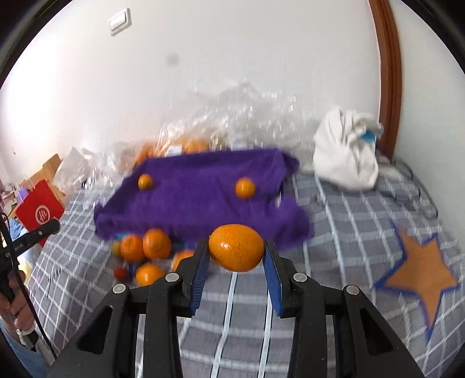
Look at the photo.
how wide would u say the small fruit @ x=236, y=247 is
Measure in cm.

~3.4 centimetres.

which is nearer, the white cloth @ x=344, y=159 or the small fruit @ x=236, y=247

The small fruit.

